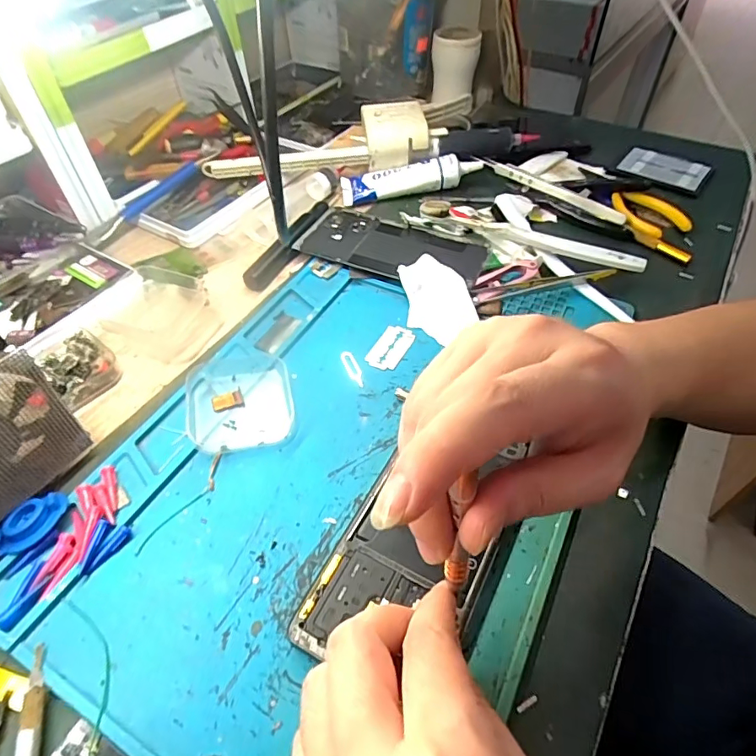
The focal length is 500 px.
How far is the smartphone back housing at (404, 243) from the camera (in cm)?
41.6
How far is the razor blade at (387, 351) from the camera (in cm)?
35.0
